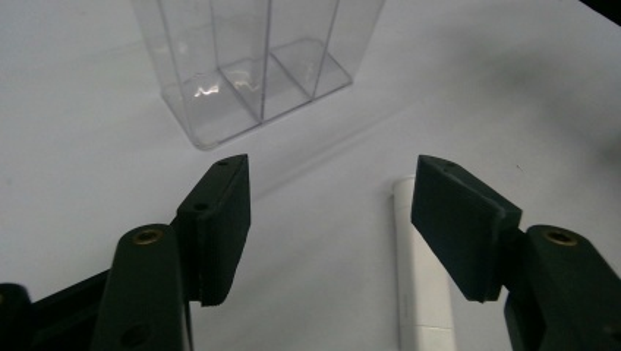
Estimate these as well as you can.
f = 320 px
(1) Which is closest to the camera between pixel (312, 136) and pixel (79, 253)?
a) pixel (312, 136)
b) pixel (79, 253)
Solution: b)
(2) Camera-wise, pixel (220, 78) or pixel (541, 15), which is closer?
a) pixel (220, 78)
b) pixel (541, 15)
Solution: a)
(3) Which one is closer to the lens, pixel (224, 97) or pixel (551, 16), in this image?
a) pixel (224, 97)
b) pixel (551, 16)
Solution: a)
